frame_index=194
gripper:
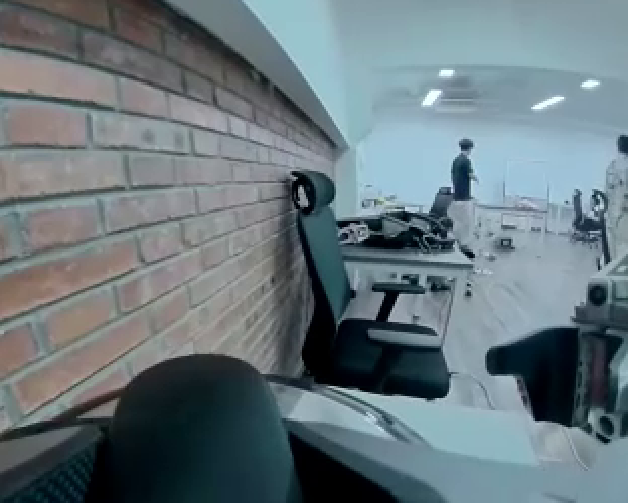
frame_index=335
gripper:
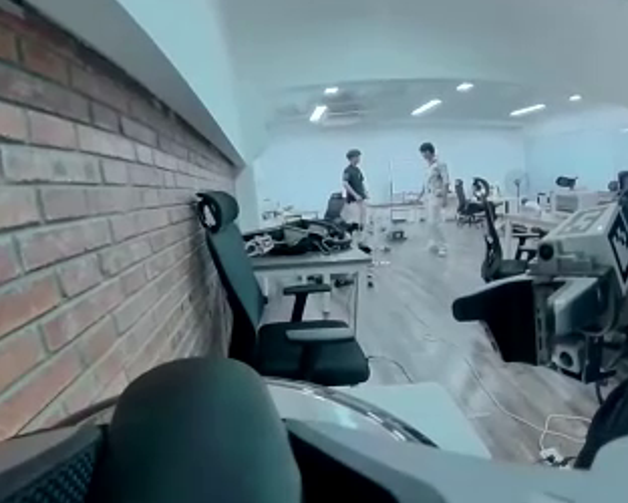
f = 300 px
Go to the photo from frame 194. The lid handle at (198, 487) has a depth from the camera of 7 centimeters.
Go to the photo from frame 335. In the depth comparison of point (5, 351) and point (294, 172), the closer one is point (5, 351).
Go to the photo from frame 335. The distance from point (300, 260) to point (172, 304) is 96 centimeters.
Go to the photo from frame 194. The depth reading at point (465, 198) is 481 centimeters.
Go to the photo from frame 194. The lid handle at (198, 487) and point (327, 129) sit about 193 centimeters from each other.
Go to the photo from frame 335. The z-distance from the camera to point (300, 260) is 168 centimeters.
